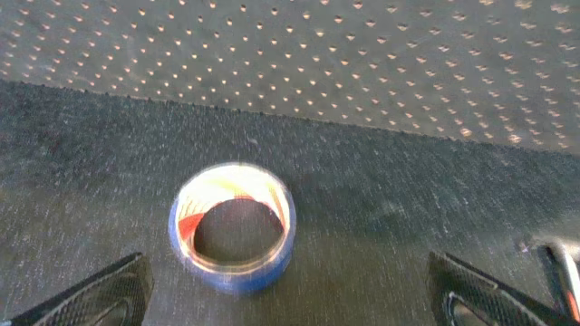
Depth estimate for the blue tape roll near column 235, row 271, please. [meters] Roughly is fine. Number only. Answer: 0.20
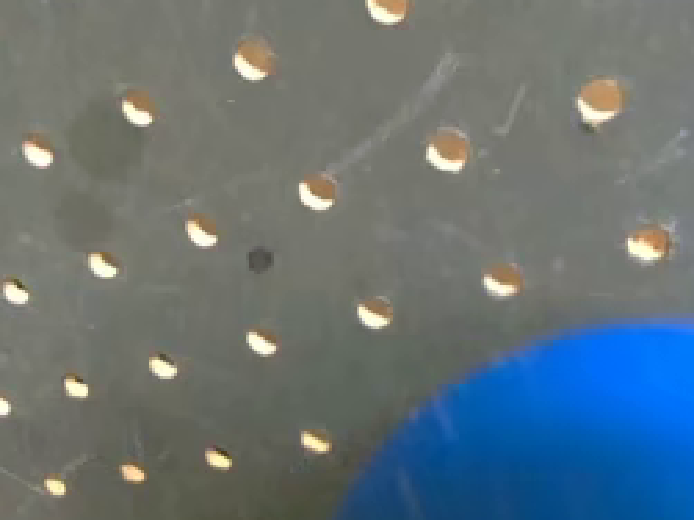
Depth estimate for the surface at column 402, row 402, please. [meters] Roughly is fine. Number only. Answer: 0.13
